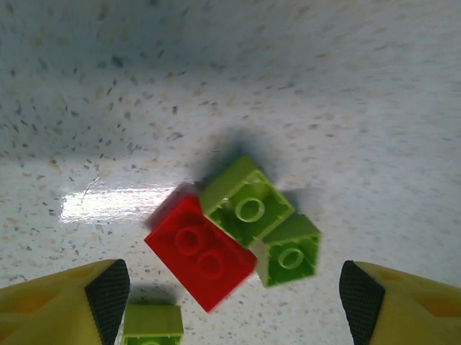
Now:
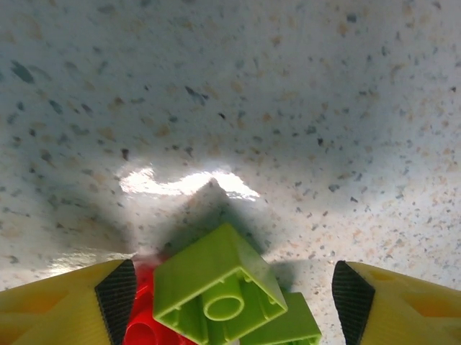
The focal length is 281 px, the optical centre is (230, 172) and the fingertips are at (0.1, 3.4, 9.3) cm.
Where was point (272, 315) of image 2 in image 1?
[283, 213]
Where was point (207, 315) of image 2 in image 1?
[240, 217]
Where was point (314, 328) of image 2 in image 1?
[315, 229]
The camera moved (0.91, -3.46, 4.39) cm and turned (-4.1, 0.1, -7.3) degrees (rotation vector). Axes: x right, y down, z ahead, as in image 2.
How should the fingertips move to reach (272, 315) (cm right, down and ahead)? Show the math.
Same point in image 1: (283, 213)
Lens distortion: small
Without the rotation = (283, 213) rotated by (4.1, -0.1, 7.3) degrees = (278, 199)
Disparity in y = 199 − 315 = -116 px
Pixels from centre = 199 − 172 = 27 px
Depth = (focal length × move down − pixels from centre × move ahead) / disparity = (281 × (-3.46) − 27 × 4.39) / (-116) = (-972.26 − 118.53) / (-116) = -1090.79 / (-116) = 9.4 cm
Right of the camera = (x − centre x) × depth / focal length = (272 − 230) × 9.4 / 281 = 1.4 cm
Down from the camera = (y − centre y) × depth / focal length = (315 − 172) × 9.4 / 281 = 4.8 cm
Offset = (right, down, depth) − fingertips = (1.4, 4.8, 9.4) − (0.1, 3.4, 9.3) = (1.3, 1.4, 0.1) cm
Between the fingers? maybe
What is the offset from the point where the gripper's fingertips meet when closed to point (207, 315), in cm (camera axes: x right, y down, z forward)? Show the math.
Same point in image 1: (240, 217)
Lens distortion: small
Without the rotation = (240, 217) rotated by (4.1, -0.1, 7.3) degrees = (235, 197)
Disparity in y = 197 − 315 = -118 px
Pixels from centre = 197 − 172 = 25 px
Depth = (focal length × move down − pixels from centre × move ahead) / disparity = (281 × (-3.46) − 25 × 4.39) / (-118) = (-972.26 − 109.75) / (-118) = -1082.01 / (-118) = 9.2 cm
Right of the camera = (x − centre x) × depth / focal length = (207 − 230) × 9.2 / 281 = -0.8 cm
Down from the camera = (y − centre y) × depth / focal length = (315 − 172) × 9.2 / 281 = 4.7 cm
Offset = (right, down, depth) − fingertips = (-0.8, 4.7, 9.2) − (0.1, 3.4, 9.3) = (-0.9, 1.3, -0.1) cm
Between the fingers? maybe
